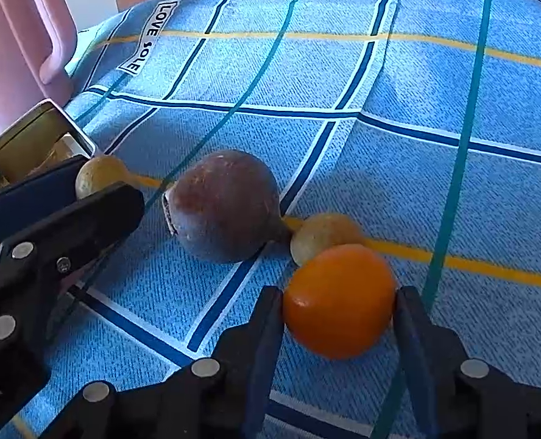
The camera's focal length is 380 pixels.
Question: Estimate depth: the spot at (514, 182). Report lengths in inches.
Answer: 6.1in

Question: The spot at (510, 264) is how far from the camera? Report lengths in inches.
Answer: 5.1in

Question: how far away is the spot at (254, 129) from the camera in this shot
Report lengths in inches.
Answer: 9.1in

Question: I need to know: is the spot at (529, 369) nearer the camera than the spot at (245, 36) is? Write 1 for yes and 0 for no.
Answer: 1

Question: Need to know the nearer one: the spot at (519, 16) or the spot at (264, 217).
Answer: The spot at (264, 217)

